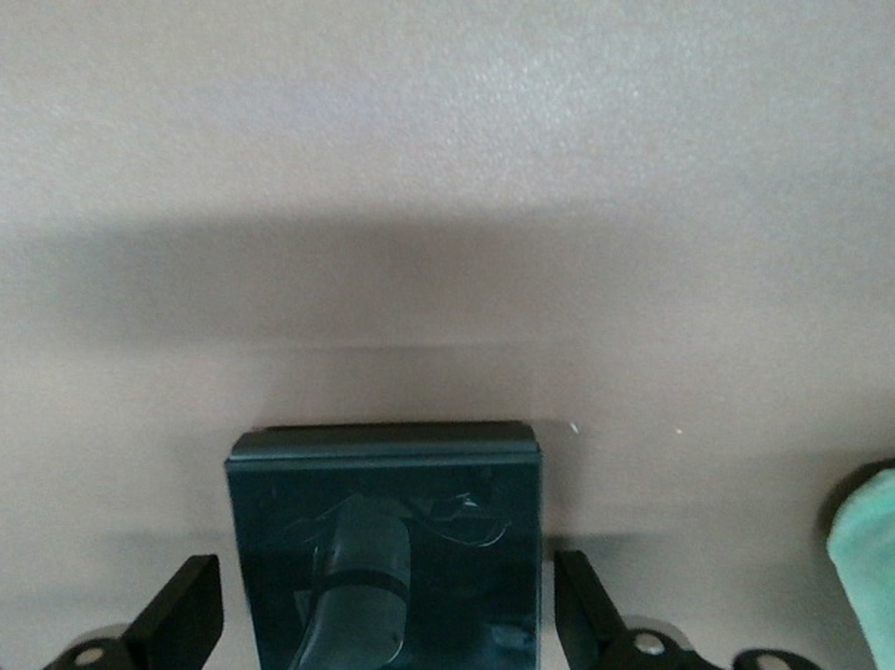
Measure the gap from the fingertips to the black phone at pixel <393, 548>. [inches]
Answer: 1.5
